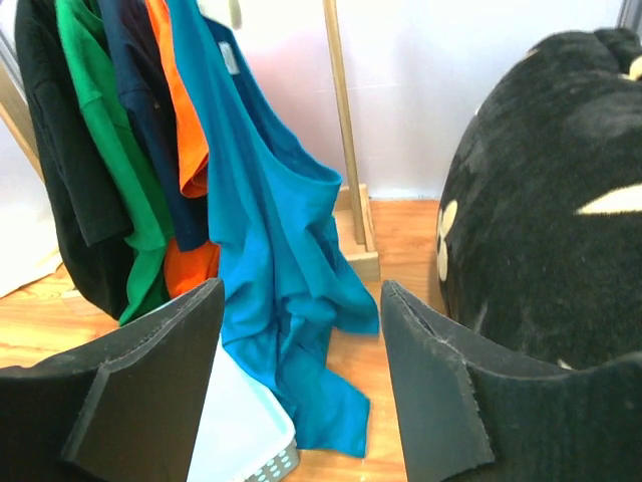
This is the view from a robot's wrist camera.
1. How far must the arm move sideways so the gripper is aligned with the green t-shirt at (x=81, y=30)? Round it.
left by 10 inches
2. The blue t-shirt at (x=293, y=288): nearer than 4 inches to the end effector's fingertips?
nope
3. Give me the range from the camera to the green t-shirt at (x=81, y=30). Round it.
about 17 inches
